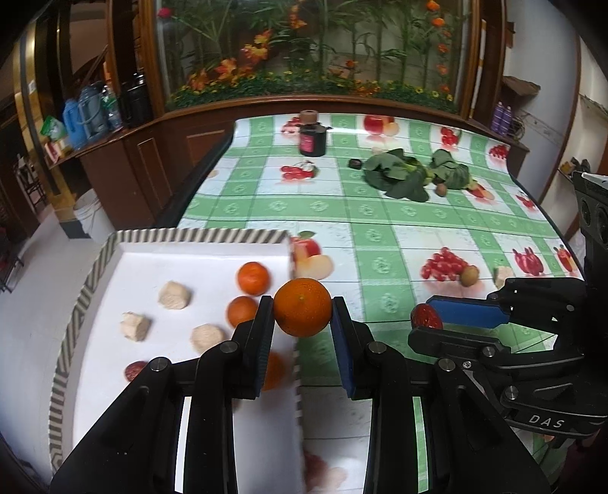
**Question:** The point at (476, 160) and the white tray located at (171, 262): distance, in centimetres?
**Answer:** about 71.6 cm

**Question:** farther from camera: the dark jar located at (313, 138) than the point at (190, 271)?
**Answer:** yes

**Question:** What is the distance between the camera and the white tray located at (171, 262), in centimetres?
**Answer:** about 23.9 cm

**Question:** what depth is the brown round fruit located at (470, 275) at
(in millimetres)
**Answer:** about 215 mm

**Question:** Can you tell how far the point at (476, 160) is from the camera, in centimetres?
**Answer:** about 47.2 cm

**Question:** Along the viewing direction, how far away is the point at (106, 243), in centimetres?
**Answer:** about 20.3 cm

